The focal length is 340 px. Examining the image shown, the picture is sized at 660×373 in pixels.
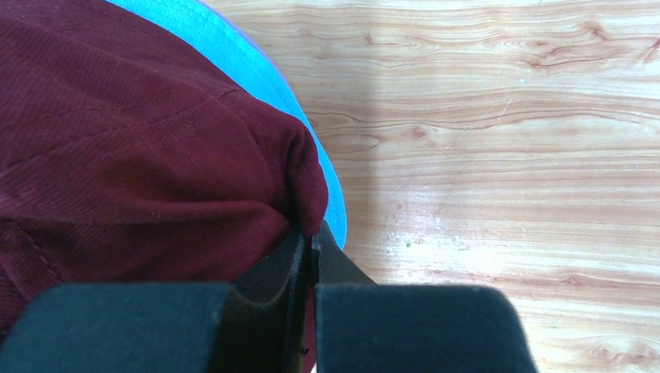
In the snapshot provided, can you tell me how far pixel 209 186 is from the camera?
113 millimetres

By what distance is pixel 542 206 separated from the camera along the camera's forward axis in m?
0.25

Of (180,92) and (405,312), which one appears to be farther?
(180,92)

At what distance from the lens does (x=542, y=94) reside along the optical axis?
0.801ft

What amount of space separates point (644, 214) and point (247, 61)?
289 millimetres

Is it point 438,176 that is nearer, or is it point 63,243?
point 63,243

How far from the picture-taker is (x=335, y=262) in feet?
0.31

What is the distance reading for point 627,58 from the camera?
0.23 m

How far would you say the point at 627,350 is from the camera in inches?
9.66

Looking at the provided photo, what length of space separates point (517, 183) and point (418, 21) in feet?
0.48

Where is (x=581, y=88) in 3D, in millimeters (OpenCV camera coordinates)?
(185, -70, 240)

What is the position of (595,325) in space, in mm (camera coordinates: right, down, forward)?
(200, 105, 248)

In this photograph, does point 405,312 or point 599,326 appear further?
point 599,326

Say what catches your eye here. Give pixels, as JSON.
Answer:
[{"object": "blue brim", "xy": [331, 183]}]

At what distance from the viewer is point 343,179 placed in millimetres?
271

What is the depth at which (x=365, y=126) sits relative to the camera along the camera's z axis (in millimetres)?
266

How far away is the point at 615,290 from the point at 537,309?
2.17 inches

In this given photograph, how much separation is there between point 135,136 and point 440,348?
10.0 cm
